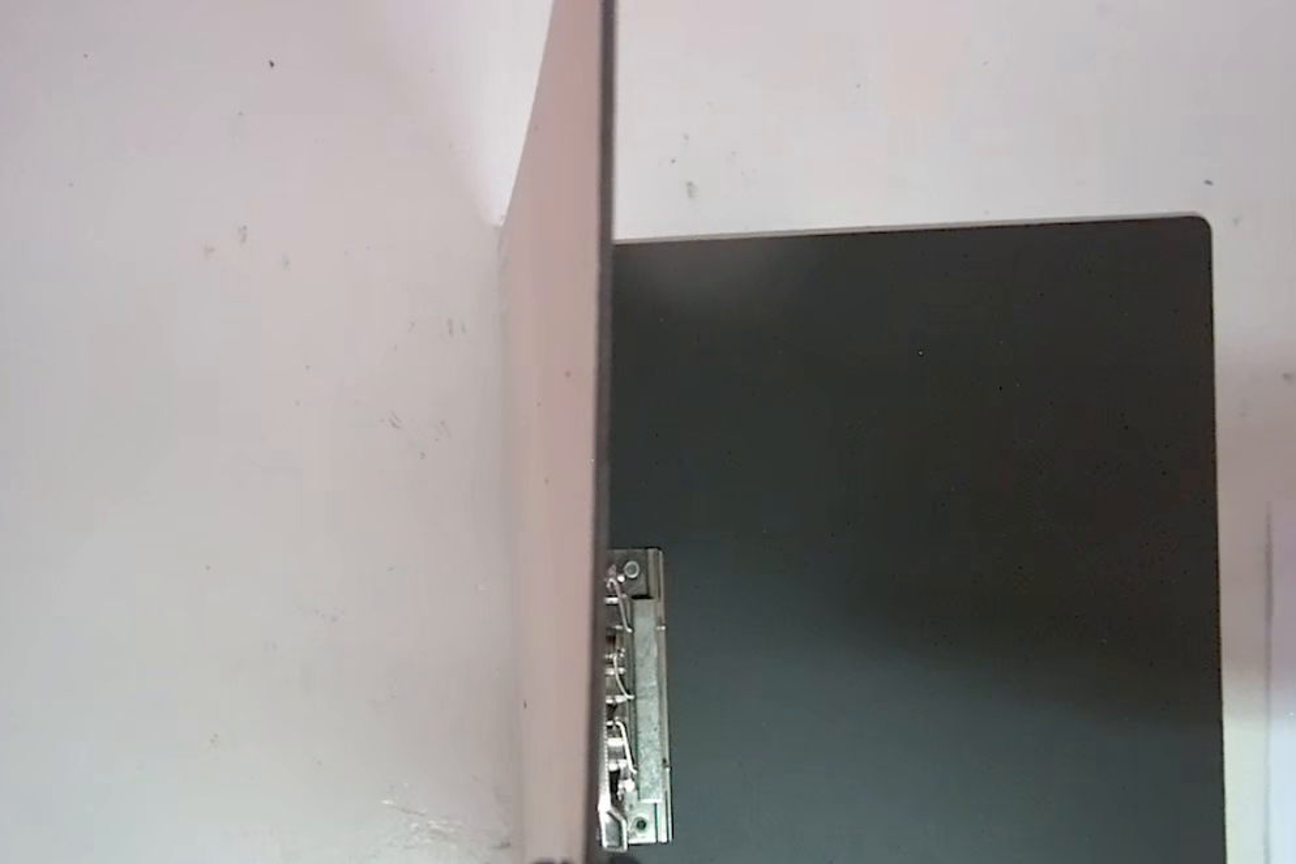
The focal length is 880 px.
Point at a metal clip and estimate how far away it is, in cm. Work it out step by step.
Location: (636, 794)
Endpoints: (635, 550), (635, 843)
Size in the image = 843 - 550 = 293 px
True size ~ 10.0 cm
Distance = focal length * true size / size in the image = 880 * 10.0 / 293 = 30.0 cm
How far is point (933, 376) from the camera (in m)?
0.314
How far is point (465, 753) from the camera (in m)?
0.321
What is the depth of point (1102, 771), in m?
0.314
